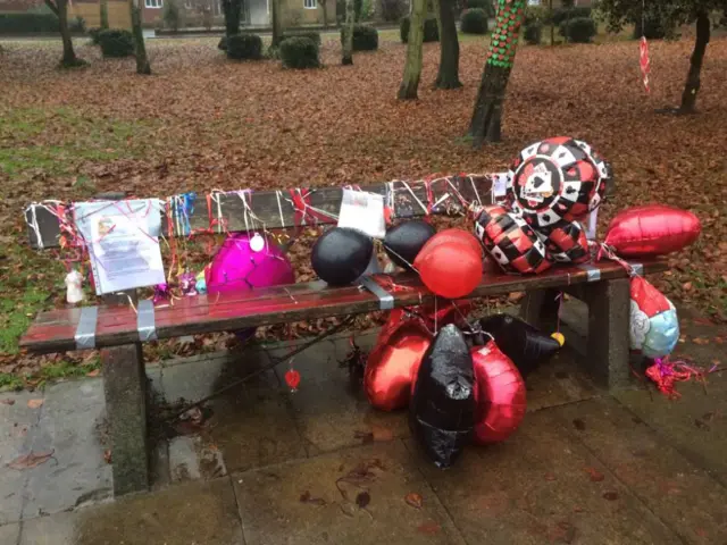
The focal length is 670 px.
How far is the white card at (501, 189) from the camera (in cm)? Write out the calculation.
Endpoints: (499, 172), (499, 202)
Real size ≈ 18.6 cm
Apparent size = 202 - 172 = 30 px
Depth = focal length · real size / apparent size = 670 · 18.6 / 30 = 415.4 cm
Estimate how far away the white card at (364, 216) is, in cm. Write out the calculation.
Endpoints: (373, 192), (373, 238)
Real size ≈ 26.5 cm
Apparent size = 238 - 192 = 46 px
Depth = focal length · real size / apparent size = 670 · 26.5 / 46 = 386.0 cm
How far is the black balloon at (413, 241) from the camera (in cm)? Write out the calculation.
Endpoints: (425, 220), (394, 262)
Real size ≈ 28.6 cm
Apparent size = √((425 - 394)² + (262 - 220)²) = 52 px
Depth = focal length · real size / apparent size = 670 · 28.6 / 52 = 368.5 cm
